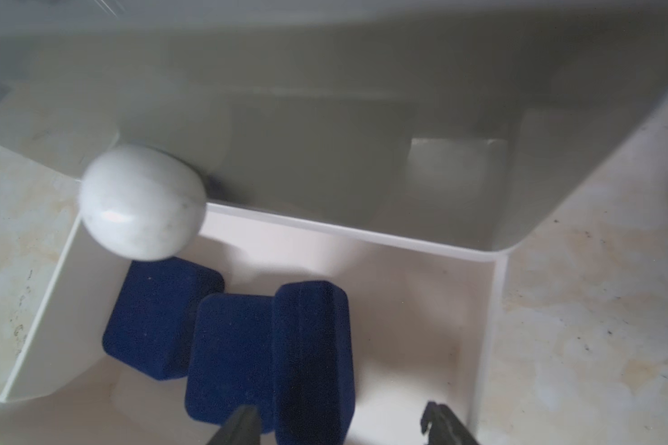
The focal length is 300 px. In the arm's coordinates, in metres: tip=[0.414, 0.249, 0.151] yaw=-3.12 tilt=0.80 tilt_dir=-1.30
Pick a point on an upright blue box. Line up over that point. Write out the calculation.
Upright blue box: at (312, 367)
Going straight down, the gripper lands at: (377, 381)
Error right in the image: about -0.020 m
Error up in the image: about 0.009 m
Image right, in the arm's axes = (cos(yaw), sin(yaw)) = (cos(-3.12), sin(-3.12)) = (-1.000, -0.022)
Image up, in the arm's axes = (-sin(yaw), cos(yaw)) = (0.022, -1.000)
Move = error right * image right + error up * image up = -0.020 * (-1.000, -0.022) + 0.009 * (0.022, -1.000) = (0.020, -0.009) m
Target = tip + move = (0.414, 0.249) + (0.020, -0.009) = (0.434, 0.240) m
Length of the move = sqrt(0.020^2 + (-0.009)^2) = 0.022 m
Lined up to begin with (within 0.02 m)? 0.022 >= 0.02, so no
